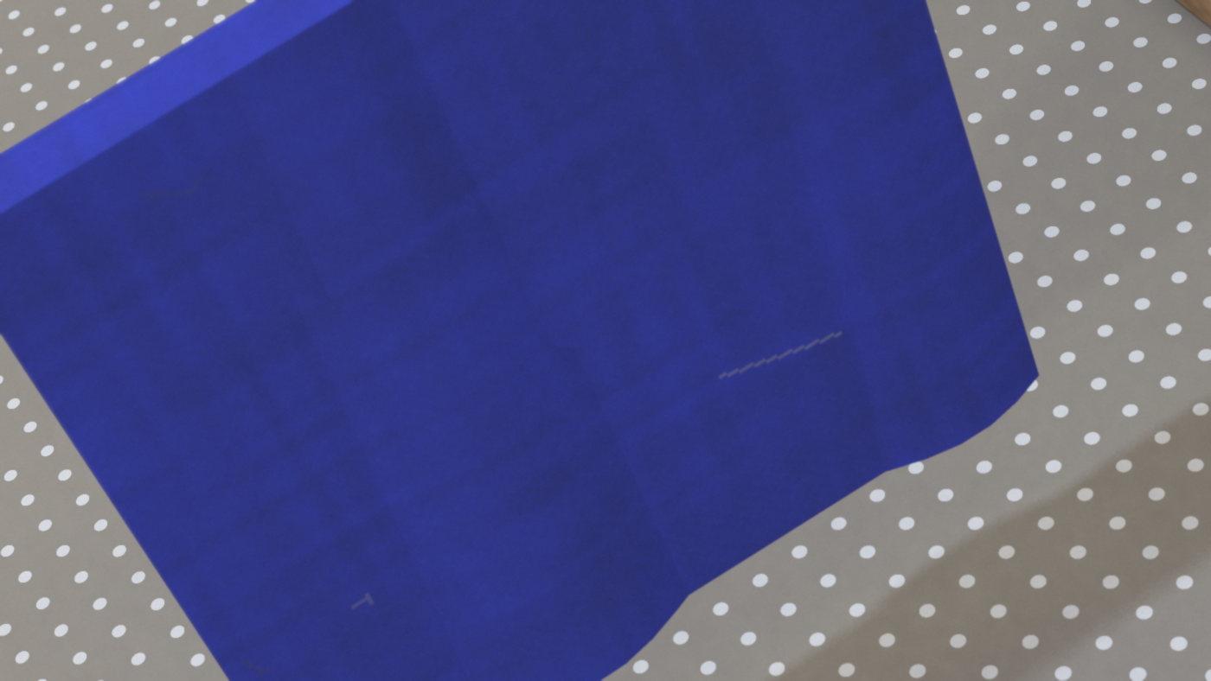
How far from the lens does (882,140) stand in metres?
0.43

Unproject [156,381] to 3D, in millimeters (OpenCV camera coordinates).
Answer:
(-60, 6, 391)

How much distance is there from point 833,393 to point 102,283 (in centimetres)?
12.8

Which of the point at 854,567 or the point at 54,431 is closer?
the point at 854,567

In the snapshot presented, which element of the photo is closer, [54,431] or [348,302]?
[348,302]

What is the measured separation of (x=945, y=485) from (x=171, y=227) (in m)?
0.18

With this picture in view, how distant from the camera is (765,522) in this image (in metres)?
0.46

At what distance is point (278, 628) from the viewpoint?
1.403 ft

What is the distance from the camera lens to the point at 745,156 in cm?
41.9

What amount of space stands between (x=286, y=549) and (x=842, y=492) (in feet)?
0.32

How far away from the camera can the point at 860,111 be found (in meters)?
0.42

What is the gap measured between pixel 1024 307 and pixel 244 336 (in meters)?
0.18

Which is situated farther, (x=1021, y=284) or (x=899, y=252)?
(x=1021, y=284)

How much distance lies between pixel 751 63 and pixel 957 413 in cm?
8.4

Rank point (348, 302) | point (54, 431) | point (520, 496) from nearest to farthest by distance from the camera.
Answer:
point (348, 302) → point (520, 496) → point (54, 431)

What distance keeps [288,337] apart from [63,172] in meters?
0.04

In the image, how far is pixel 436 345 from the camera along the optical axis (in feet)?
1.34

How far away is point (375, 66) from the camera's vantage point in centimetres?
38.0

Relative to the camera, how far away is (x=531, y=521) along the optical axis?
43.5cm

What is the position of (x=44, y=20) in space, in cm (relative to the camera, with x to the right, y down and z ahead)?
(-12.9, -7.4, 66.7)

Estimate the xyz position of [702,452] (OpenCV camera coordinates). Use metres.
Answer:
(0.015, 0.017, 0.448)

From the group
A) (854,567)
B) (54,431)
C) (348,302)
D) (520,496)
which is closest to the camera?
(348,302)

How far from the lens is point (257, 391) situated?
1.314 ft
